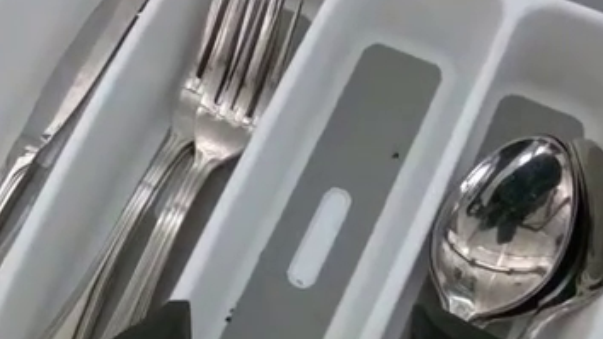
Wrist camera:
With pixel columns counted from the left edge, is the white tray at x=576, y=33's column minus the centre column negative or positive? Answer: Positive
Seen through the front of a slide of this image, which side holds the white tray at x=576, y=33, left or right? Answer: Right
